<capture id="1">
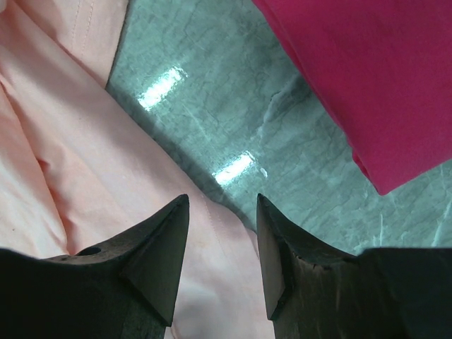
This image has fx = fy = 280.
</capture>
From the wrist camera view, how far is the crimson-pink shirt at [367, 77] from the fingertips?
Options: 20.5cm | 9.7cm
9.7cm
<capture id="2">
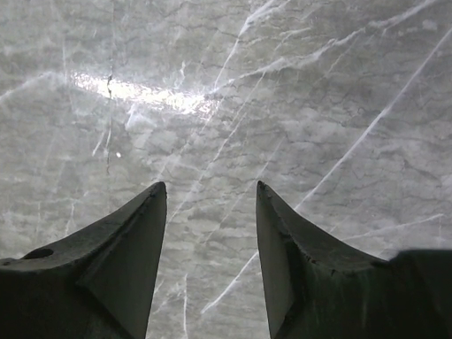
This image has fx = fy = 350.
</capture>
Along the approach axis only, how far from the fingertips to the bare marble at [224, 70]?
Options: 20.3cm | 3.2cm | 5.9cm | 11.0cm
11.0cm
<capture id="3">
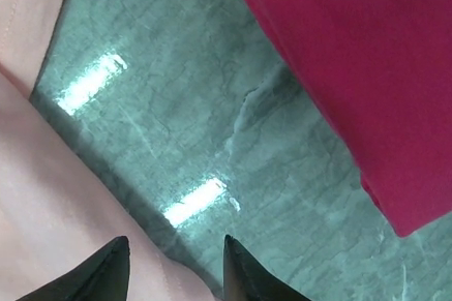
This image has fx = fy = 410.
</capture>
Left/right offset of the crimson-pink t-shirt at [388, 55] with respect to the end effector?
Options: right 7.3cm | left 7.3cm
right 7.3cm
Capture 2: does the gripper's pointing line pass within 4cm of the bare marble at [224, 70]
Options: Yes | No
Yes
